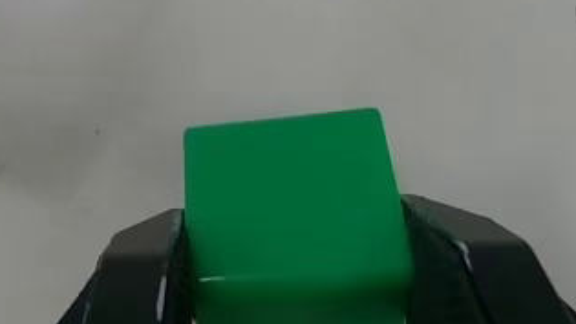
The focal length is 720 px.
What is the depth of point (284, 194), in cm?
9.3
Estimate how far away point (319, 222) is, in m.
0.090
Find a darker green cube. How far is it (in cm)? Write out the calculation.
Position in the image: (297, 237)
Endpoints: (192, 256), (407, 233)
Size in the image = sqrt((407 - 192)^2 + (256 - 233)^2) = 216 px
Physical size: about 2.7 cm
Depth = focal length * physical size / size in the image = 720 * 2.7 / 216 = 9.0 cm
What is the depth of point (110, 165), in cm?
13.8
